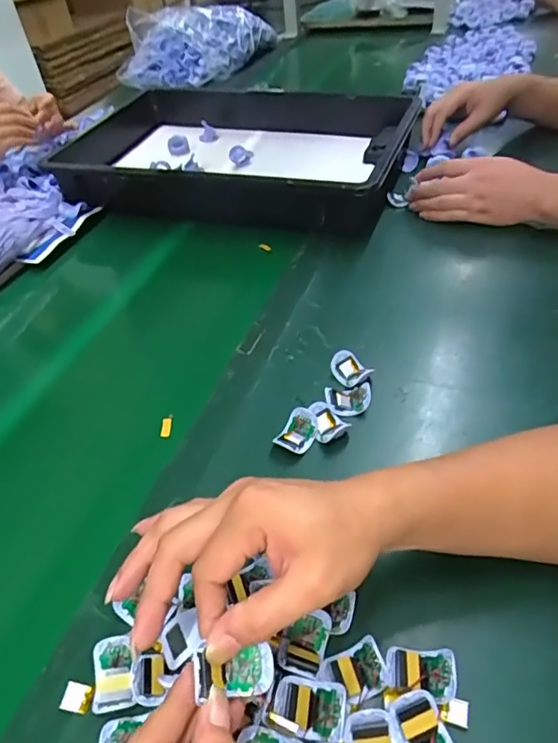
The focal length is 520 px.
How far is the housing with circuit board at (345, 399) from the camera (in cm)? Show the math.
Edge pixels: (325, 399), (371, 399)
True span ≈ 4.5 cm
Apparent span = 371 - 325 = 46 px
Depth = focal length * true span / apparent span = 520 * 4.5 / 46 = 50.9 cm
